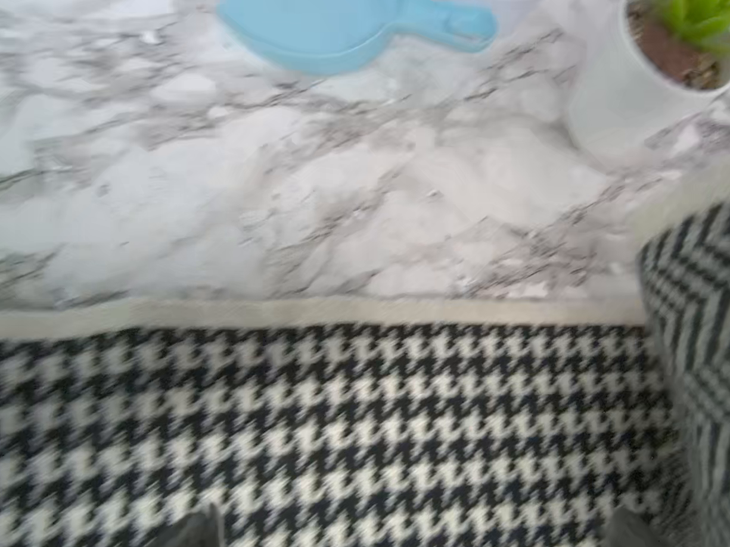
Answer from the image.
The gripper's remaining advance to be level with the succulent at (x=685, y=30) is 24 centimetres.
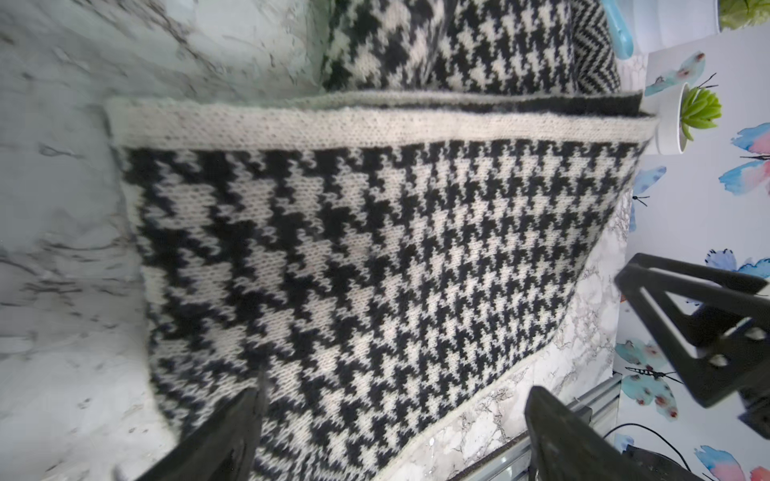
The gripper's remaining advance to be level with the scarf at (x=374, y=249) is 7 centimetres.
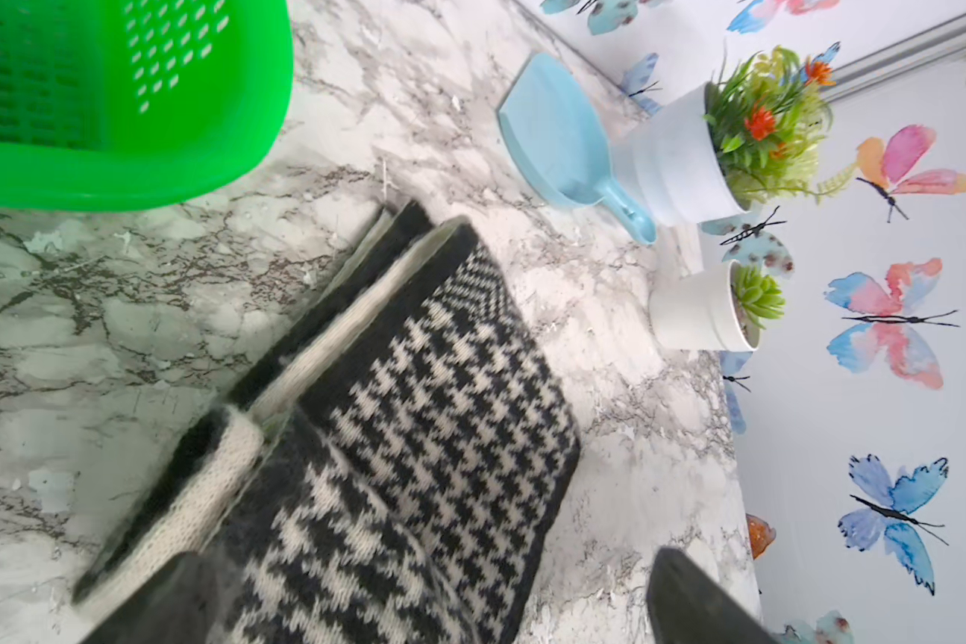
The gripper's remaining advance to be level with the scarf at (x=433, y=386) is 17 centimetres.
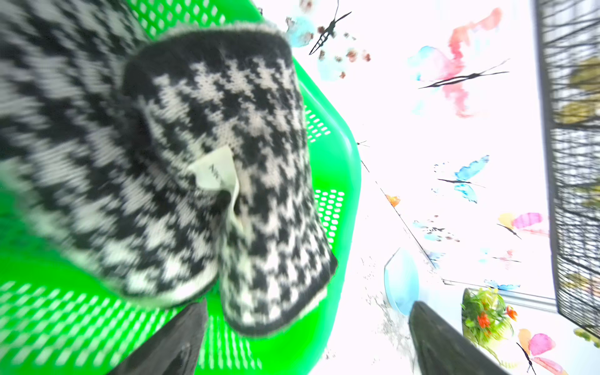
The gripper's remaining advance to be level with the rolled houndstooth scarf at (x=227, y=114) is 6 centimetres.
